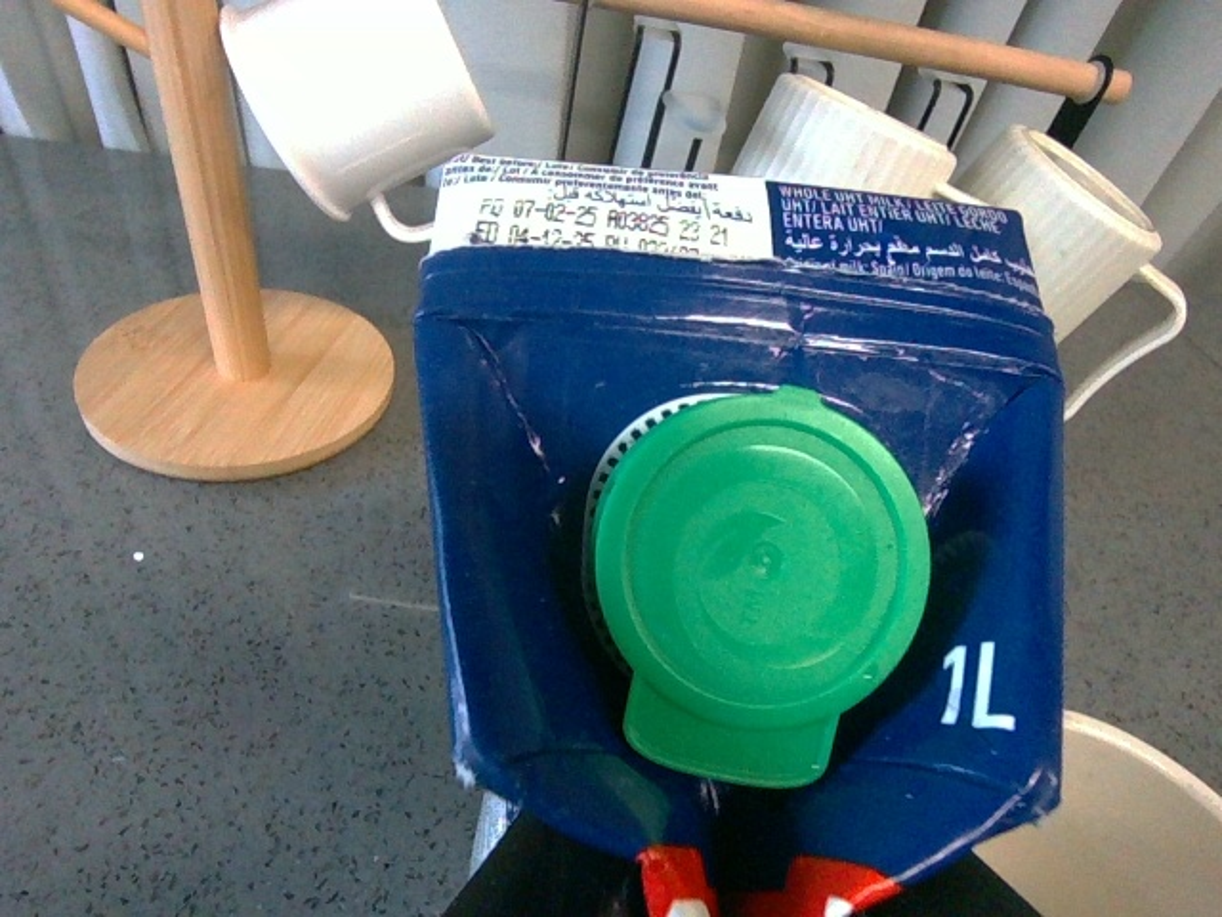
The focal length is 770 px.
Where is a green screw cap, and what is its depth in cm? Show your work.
Pixel: (755, 572)
Edges: (732, 397), (795, 785)
Size in the image = √((795 − 732)² + (785 − 397)²) = 393 px
True size ≈ 3.5 cm
Depth = focal length × true size ÷ size in the image = 770 × 3.5 ÷ 393 = 6.9 cm
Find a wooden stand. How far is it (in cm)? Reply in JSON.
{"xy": [209, 287], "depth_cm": 29.5}
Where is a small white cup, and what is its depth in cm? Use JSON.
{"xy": [352, 86], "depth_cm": 23.8}
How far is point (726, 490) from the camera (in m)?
0.07
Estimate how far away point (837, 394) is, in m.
0.07
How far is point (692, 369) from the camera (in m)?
0.07
